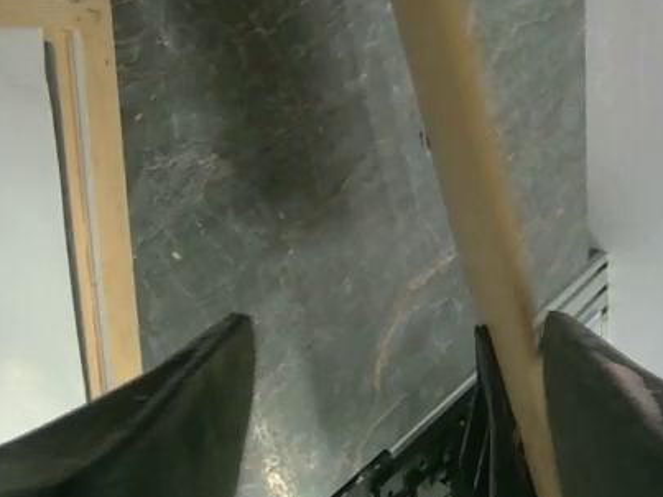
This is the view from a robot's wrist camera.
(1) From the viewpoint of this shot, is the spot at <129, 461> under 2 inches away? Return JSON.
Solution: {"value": false}
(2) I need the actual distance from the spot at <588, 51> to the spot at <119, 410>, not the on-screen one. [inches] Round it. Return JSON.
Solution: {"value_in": 26}
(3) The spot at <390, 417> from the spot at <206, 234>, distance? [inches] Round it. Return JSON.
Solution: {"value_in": 9}
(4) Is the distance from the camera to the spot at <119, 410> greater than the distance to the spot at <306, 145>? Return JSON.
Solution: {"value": false}
